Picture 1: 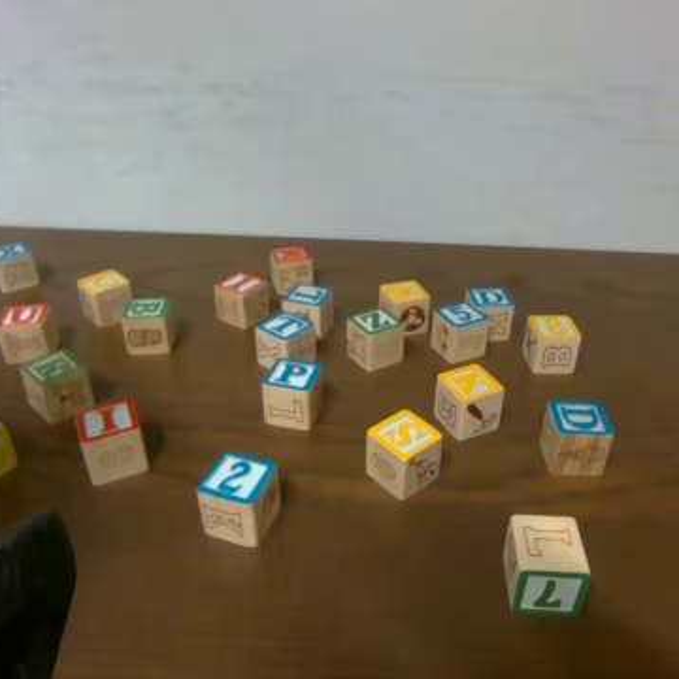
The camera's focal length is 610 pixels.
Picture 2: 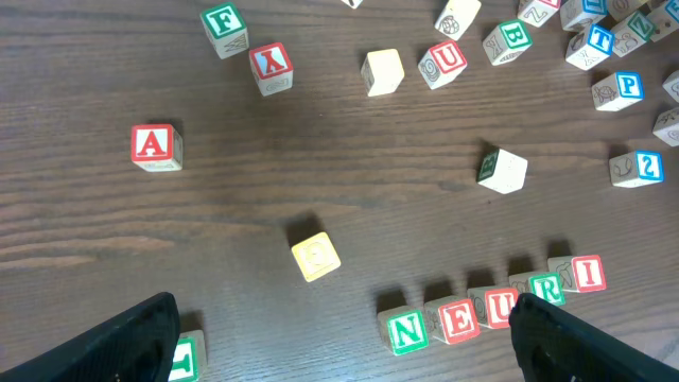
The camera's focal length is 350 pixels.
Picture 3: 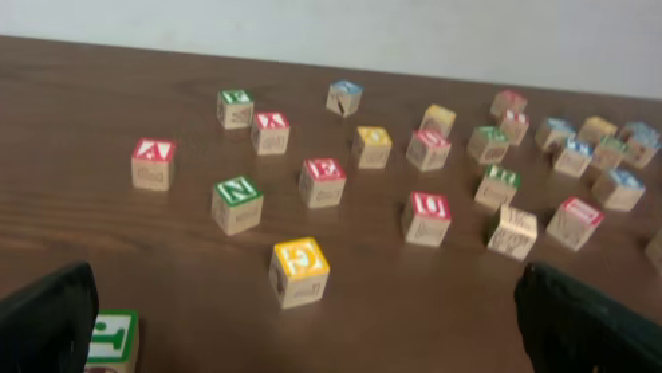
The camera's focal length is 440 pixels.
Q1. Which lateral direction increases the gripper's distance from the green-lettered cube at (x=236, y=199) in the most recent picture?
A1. right

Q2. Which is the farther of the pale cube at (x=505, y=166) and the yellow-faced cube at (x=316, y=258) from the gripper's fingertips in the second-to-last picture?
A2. the pale cube

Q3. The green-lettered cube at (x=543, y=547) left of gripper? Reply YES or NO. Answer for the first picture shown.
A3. NO

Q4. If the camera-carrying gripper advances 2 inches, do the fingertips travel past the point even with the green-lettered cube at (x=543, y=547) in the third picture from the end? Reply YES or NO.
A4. NO

